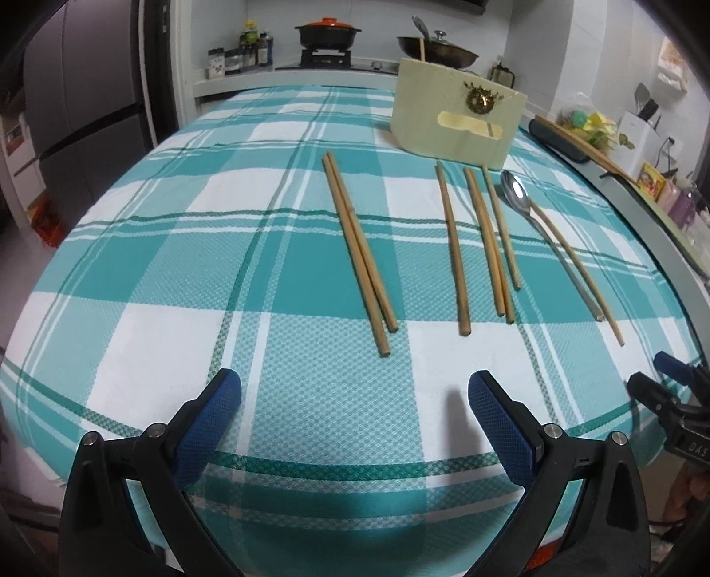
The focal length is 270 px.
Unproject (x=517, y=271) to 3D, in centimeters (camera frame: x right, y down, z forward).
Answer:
(12.5, -1.7, 18.1)

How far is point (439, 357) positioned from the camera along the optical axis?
0.434 ft

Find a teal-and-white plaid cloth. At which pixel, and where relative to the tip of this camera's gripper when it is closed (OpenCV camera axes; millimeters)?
(178, 275), offset (-114, -46, 22)

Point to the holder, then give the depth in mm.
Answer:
(457, 122), 272 mm

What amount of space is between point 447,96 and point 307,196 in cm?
21.1

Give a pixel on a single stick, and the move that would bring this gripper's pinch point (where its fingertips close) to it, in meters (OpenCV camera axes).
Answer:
[453,253], offset (0.072, -0.063, 0.055)

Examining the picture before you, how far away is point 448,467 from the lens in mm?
94

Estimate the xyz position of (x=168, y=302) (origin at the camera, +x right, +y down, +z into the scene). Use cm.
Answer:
(-11.1, 0.5, 13.9)

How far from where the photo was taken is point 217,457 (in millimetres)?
89

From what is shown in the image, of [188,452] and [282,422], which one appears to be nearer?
[188,452]

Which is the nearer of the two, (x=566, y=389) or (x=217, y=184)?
(x=566, y=389)

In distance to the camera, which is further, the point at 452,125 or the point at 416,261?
the point at 452,125

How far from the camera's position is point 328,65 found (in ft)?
2.28

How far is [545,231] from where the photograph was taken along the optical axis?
0.767ft

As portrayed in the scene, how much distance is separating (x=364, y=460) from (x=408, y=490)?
2.3 cm

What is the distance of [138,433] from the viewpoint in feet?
0.28

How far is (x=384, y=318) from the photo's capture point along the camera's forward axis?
0.15m

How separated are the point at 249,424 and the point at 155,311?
0.302ft

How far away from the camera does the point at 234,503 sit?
77 mm

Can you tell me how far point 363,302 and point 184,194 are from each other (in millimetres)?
206
